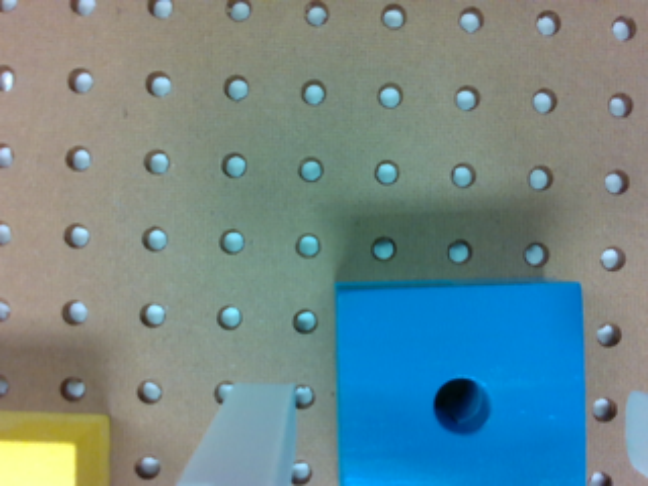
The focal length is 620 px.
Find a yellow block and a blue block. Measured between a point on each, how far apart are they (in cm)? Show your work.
Yellow block: at (53, 450), depth ≈ 17.8 cm
Blue block: at (501, 347), depth ≈ 17.7 cm
Offset in the image plane ≈ 13.0 cm
Depth offset = 17.8 - 17.7 = 0.1 cm
Distance = √(offset in the image plane² + depth offset²) = √(13.0² + 0.1²) = 13.0 cm
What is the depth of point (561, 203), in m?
0.21
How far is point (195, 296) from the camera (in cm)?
20.6
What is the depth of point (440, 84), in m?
0.20
